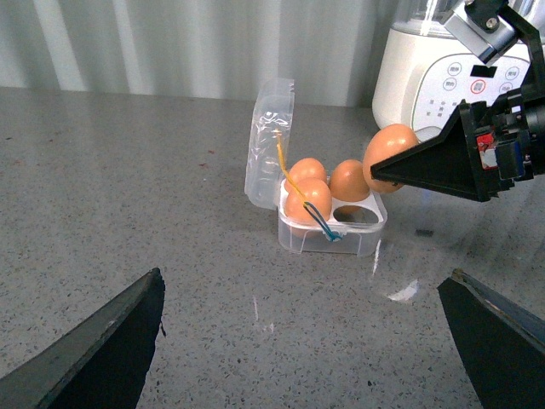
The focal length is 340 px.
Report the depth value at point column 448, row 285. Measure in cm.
Approximately 9.9 centimeters.
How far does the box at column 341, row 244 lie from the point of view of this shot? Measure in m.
It's 0.311 meters away.
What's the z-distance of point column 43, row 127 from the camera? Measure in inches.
The camera is 22.0 inches from point column 43, row 127.
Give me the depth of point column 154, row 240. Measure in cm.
Its depth is about 32.4 centimeters.
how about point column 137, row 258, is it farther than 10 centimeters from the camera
yes
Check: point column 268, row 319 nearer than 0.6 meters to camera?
yes
